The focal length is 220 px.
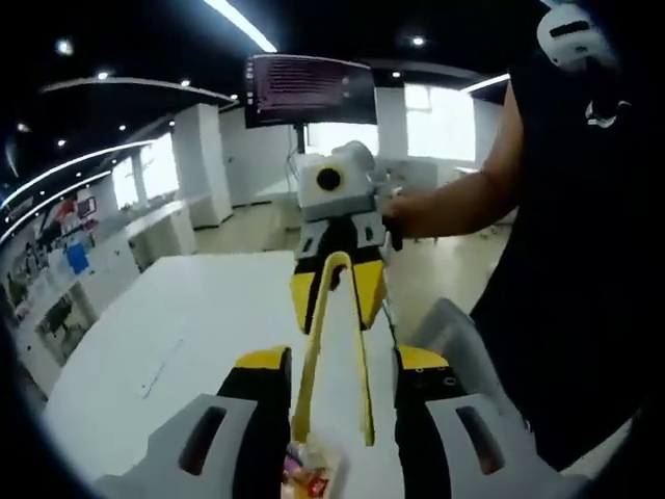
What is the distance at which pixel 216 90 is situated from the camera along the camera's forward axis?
2802 mm

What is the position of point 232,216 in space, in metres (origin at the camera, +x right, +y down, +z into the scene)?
(-2.352, -0.809, 4.355)

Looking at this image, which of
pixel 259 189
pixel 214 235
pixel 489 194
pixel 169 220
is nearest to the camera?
pixel 489 194

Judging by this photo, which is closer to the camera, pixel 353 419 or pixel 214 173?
pixel 353 419

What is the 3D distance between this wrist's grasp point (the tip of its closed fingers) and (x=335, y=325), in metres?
0.42

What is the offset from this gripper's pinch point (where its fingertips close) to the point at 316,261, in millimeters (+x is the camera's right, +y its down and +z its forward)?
(-18, -44, 69)

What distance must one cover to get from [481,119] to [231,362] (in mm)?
5685

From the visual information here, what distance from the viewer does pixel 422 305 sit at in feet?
5.67

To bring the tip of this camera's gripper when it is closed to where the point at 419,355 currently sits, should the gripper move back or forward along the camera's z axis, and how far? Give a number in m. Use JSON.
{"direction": "back", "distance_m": 0.034}

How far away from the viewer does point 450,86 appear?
328.5 cm

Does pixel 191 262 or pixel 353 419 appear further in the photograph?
pixel 191 262

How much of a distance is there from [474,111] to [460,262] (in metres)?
3.86

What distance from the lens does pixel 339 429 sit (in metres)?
0.29

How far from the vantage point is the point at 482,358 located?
0.808 feet

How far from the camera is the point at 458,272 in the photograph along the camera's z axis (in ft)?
6.79

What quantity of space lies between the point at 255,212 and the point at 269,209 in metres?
0.32

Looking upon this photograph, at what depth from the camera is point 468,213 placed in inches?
11.04

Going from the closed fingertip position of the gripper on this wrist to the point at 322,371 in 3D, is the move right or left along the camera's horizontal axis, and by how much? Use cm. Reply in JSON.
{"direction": "left", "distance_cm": 3.3}

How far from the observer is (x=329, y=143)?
13.384ft

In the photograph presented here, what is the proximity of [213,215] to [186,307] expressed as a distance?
3.79m

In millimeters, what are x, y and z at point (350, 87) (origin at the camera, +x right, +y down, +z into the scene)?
(49, -753, 789)

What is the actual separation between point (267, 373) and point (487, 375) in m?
0.31

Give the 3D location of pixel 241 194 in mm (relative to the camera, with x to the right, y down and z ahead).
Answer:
(-2296, -1374, 4649)

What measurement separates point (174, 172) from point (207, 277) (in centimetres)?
488.4

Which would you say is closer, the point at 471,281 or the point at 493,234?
the point at 471,281

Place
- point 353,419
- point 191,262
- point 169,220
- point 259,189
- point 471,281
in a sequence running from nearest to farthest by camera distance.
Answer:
point 353,419, point 191,262, point 471,281, point 169,220, point 259,189

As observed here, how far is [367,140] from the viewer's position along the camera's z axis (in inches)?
158.63
